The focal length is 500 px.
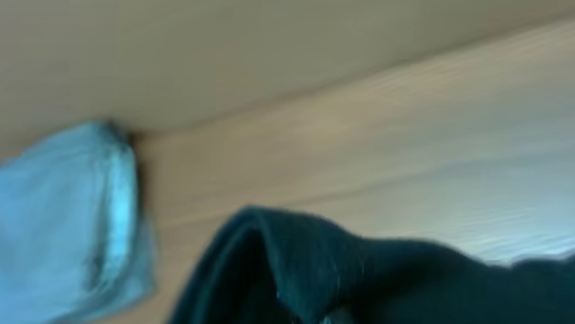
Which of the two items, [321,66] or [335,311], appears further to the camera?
[321,66]

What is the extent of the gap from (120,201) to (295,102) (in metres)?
0.286

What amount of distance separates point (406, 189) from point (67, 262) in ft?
1.505

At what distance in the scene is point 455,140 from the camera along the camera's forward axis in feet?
1.865

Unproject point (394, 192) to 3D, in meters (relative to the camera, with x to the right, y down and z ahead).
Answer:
(0.127, 0.035, 0.580)

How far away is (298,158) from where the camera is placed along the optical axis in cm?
66.6

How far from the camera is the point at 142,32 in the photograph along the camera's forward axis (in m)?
0.587

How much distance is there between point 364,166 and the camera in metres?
0.612

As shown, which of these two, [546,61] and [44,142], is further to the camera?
[44,142]

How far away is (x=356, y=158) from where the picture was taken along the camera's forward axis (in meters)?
0.623

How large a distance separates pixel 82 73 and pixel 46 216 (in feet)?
0.739

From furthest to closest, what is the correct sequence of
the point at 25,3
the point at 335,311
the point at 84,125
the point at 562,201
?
1. the point at 84,125
2. the point at 25,3
3. the point at 562,201
4. the point at 335,311

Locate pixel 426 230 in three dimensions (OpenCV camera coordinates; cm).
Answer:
(15.4, 7.5, 54.3)

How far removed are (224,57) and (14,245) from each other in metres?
0.425

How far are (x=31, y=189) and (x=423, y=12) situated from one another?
0.629m

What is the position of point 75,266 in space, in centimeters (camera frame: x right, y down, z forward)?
(-27.9, 13.8, 67.0)

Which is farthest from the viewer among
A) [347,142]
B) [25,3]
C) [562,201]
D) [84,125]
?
[84,125]

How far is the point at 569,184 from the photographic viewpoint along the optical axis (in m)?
0.490

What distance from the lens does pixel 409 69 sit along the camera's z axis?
637mm

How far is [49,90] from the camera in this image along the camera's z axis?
693 millimetres

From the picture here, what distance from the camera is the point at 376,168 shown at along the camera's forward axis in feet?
1.981

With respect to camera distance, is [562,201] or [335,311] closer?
[335,311]

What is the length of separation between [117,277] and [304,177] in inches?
11.20
